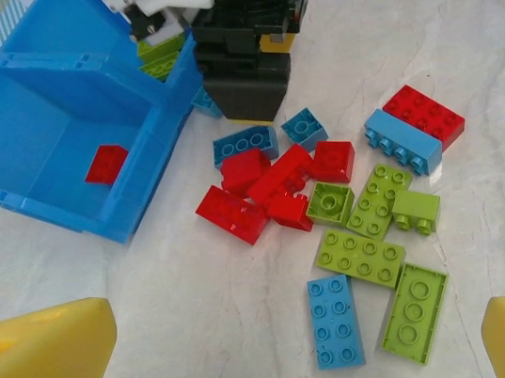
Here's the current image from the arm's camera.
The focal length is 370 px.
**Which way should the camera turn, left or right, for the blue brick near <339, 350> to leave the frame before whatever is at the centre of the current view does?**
left

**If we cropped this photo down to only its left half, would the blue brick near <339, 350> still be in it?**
no

